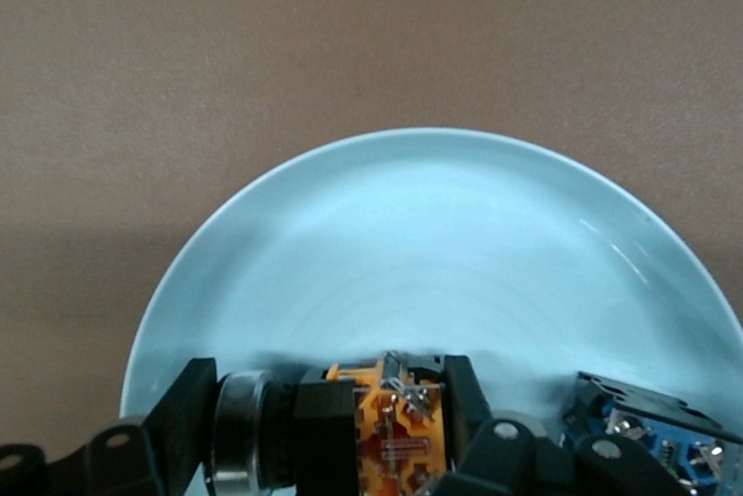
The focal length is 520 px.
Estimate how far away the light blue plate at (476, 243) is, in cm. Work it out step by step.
Real size ≈ 16.0 cm
Opposite edges: (178, 257), (740, 331)
Apparent size = √((740 - 178)² + (331 - 257)²) = 567 px
Depth = focal length × real size / apparent size = 520 × 16.0 / 567 = 14.7 cm
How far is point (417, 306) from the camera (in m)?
0.163
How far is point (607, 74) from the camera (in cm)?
16.3
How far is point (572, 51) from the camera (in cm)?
16.4
